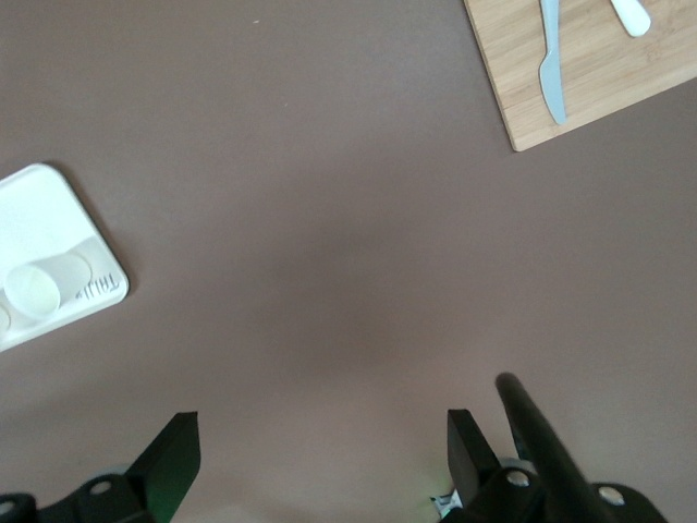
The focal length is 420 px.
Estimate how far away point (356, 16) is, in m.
0.493
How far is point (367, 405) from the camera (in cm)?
67.4
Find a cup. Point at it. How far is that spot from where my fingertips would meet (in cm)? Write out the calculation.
Where the fingertips would meet: pixel (323, 416), depth ≈ 16.4 cm
Cup: pixel (39, 286), depth ≈ 57.2 cm
Forward = object depth − fingertip depth = 57.2 − 16.4 = 40.8 cm
Right of the fingertips ≈ -41.6 cm
Down from the fingertips ≈ -2.8 cm
Straight-line distance = √(forward² + right² + down²) = √(40.8² + (-41.6)² + (-2.8)²) = 58.3 cm
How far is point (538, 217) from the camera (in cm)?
55.4
